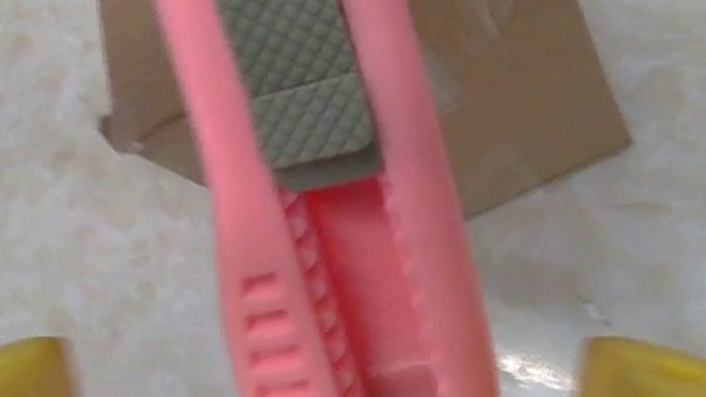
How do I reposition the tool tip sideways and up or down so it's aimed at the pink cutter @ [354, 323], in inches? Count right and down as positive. (+0.1, -0.4)
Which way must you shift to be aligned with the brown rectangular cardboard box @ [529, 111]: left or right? right
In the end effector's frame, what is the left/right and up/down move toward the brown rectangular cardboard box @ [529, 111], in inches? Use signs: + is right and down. (+2.8, +1.3)
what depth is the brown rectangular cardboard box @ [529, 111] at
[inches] 9.6
